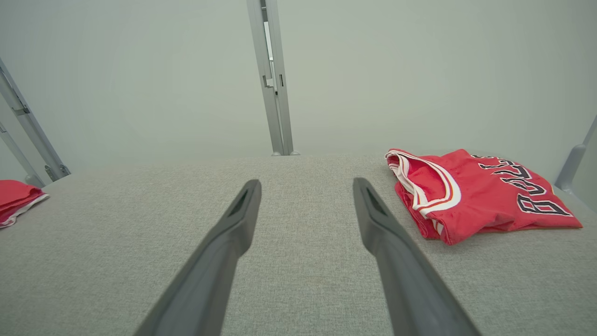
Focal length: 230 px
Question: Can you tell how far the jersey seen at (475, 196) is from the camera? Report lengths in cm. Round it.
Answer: 28

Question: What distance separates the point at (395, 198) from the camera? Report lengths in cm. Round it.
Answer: 33

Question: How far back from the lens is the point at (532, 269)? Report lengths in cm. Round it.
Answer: 22

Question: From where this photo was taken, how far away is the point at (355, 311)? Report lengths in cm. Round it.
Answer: 21

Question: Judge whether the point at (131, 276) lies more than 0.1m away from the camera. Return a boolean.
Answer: True

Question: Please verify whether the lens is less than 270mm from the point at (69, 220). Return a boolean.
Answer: False

